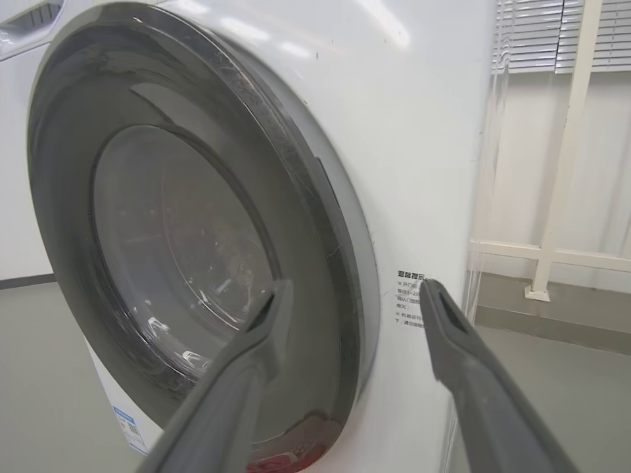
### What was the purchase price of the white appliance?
The purchase price cannot be determined from the photo.

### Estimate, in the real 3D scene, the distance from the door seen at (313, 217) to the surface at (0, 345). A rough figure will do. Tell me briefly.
Estimated: 143 centimeters.

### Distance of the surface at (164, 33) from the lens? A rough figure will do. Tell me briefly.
The depth is 25 centimeters.

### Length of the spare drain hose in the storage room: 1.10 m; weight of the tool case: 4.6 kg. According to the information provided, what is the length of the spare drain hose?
1.10 m

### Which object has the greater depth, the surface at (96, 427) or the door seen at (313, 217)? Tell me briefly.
The surface at (96, 427) is deeper.

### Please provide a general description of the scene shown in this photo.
The photo shows a close, tilted view of a white front-loading washing machine with a round, dark-rimmed door, and two dark gripper fingers extend into the foreground. Printed text appears on the front of the machine to the right of the door. In the background are a grey floor, a white wall, a pale metal frame and part of a window blind.

